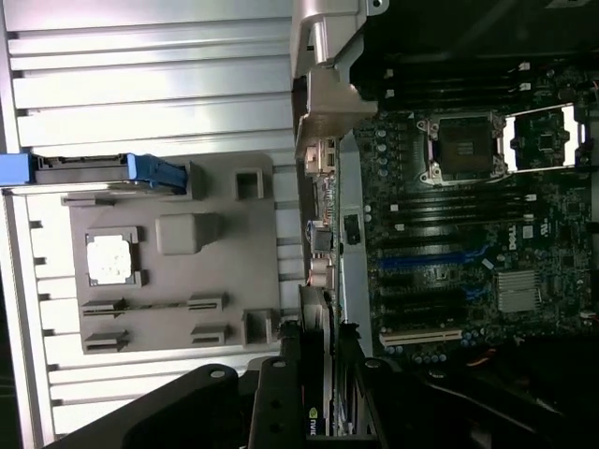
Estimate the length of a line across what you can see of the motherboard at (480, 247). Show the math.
Physical size: about 29.3 cm
Opposite edges: (473, 75), (485, 346)
Size in the image = sqrt((485 - 473)^2 + (346 - 75)^2) = 271 px
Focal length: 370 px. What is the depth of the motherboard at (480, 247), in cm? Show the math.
Depth = focal length * physical size / size in the image = 370 * 29.3 / 271 = 40.0 cm
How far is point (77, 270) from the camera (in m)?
0.393
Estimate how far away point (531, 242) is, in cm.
40.1
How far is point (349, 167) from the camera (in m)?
0.237
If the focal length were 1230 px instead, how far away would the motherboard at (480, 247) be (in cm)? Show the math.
Depth = focal length * physical size / size in the image = 1230 * 29.3 / 271 = 133.0 cm
